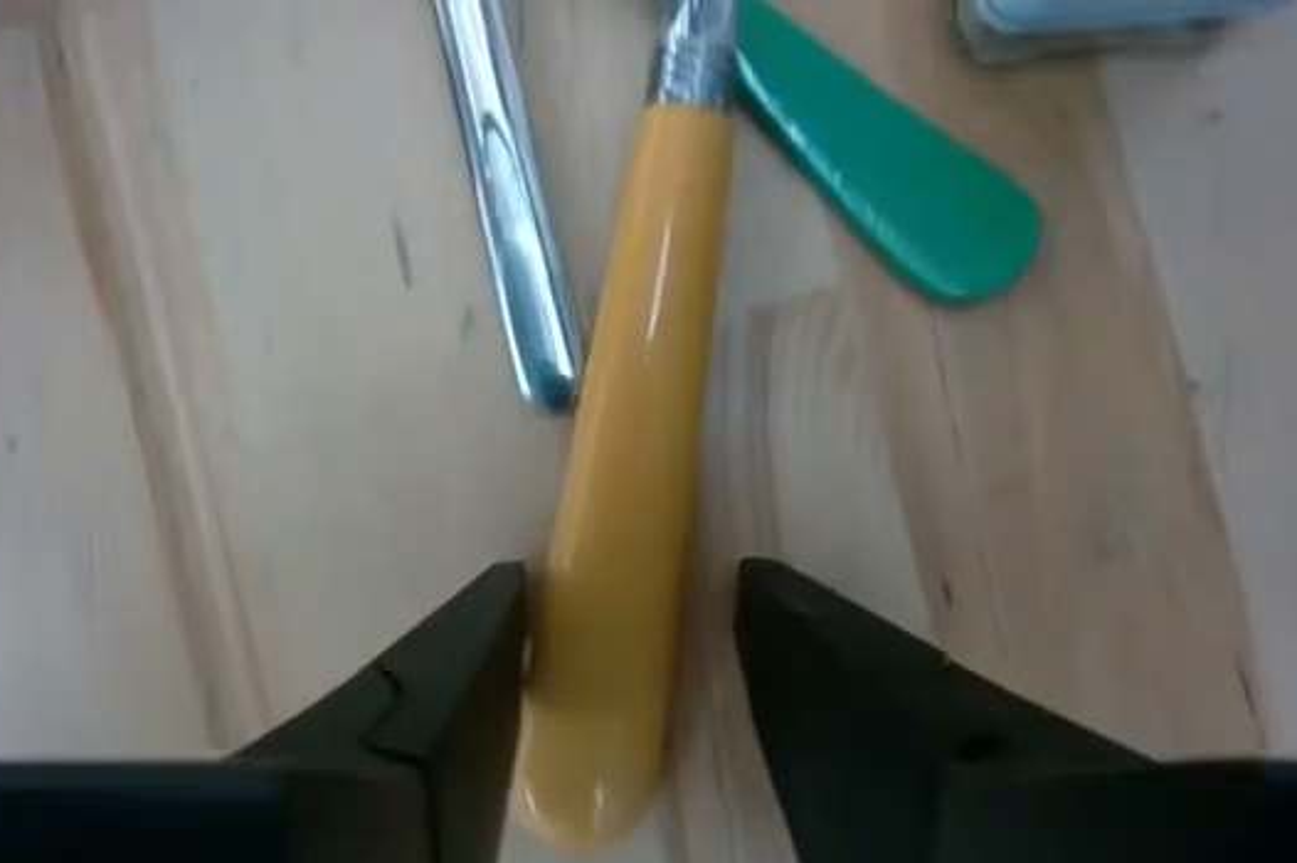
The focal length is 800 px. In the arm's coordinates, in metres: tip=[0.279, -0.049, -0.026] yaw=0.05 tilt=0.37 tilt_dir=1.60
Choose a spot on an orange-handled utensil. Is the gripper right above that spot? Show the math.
Orange-handled utensil: at (607, 612)
Spot straight below the gripper: (635, 591)
Offset right in the image ≈ -0.005 m
Offset up in the image ≈ 0.000 m
Image right, in the arm's axes = (cos(yaw), sin(yaw)) = (cos(0.05), sin(0.05)) = (0.999, 0.050)
Image up, in the arm's axes = (-sin(yaw), cos(yaw)) = (-0.050, 0.999)
Move = offset right × image right + offset up × image up = -0.005 × (0.999, 0.050) + 0.000 × (-0.050, 0.999) = (-0.005, 0.000) m
New position = tip + move = (0.279, -0.049) + (-0.005, 0.000) = (0.274, -0.049) m
Length of the move = √((-0.005)² + 0.000²) = 0.005 m
Lined up (within 0.02 m)? 0.005 < 0.02, so yes
